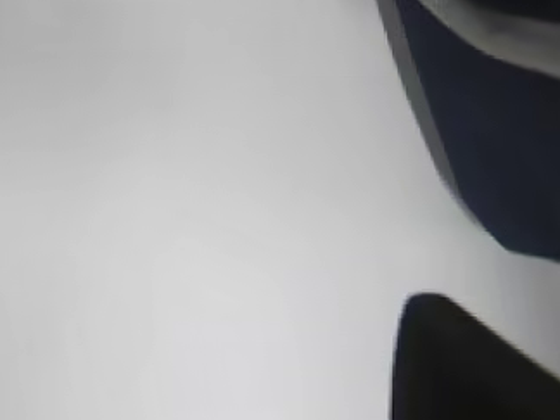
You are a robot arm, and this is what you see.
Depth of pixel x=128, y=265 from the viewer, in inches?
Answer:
15.0 inches
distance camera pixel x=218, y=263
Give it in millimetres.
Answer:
390 millimetres
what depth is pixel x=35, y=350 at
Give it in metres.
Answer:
0.376 metres
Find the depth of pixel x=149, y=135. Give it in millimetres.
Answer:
378 millimetres
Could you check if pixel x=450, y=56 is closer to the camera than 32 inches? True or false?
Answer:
true
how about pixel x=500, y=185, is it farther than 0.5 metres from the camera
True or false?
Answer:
false
